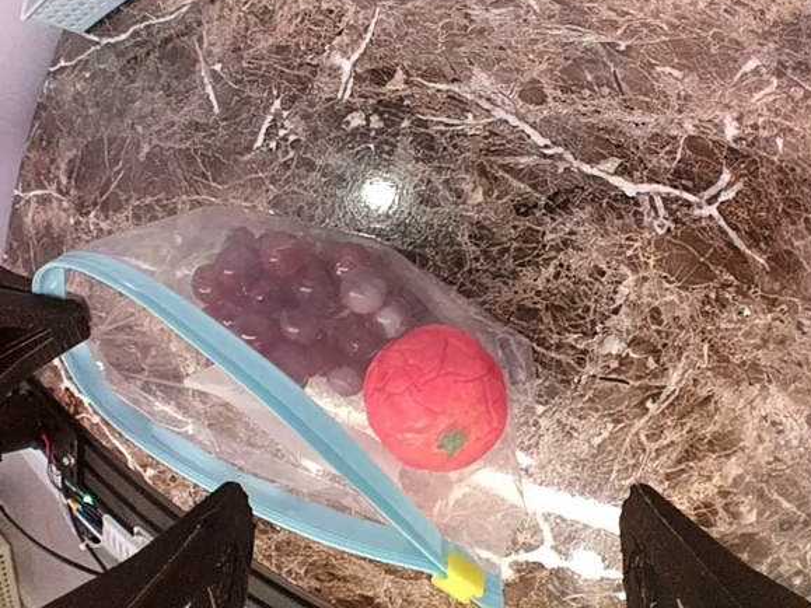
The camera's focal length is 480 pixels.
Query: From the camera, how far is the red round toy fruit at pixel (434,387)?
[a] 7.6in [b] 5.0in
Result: [a]
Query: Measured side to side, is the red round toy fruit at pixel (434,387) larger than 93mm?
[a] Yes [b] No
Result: [b]
